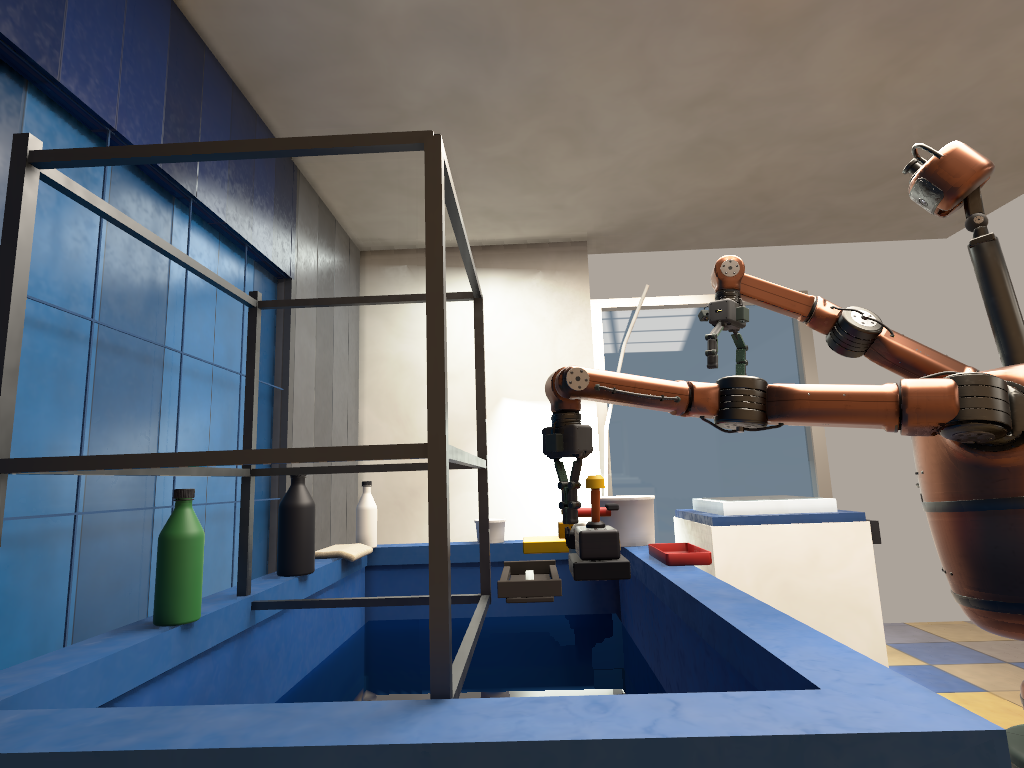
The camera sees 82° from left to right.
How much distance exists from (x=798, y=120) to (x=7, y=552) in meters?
3.268

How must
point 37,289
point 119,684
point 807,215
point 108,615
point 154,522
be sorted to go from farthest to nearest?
point 807,215 > point 154,522 > point 108,615 > point 37,289 > point 119,684

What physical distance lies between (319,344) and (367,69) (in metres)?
1.438

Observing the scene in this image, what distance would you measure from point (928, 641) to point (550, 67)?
4.046 meters

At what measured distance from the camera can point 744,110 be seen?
2625mm

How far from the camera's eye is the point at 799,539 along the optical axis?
2593 mm

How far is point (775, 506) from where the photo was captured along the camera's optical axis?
270.6 centimetres

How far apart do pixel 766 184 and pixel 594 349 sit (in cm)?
139.3

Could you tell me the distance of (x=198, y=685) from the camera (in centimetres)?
101.3

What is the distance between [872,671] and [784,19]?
227.5 centimetres

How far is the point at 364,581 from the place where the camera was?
2026 mm

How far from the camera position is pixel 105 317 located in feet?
5.491

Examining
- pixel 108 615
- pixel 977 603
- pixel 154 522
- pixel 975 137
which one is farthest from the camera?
pixel 975 137

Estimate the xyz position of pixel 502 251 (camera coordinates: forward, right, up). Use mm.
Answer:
(4014, -65, 911)

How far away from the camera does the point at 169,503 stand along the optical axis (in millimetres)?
1936

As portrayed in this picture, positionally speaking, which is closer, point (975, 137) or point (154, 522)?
point (154, 522)

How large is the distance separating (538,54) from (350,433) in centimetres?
240.5

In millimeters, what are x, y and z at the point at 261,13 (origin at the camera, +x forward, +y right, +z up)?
(1997, -857, 1268)

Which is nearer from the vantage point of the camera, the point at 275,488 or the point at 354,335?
the point at 275,488

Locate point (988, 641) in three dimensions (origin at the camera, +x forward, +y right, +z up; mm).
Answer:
(3647, 2978, -1609)

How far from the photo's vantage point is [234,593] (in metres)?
1.230

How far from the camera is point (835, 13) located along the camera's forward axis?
6.839 ft
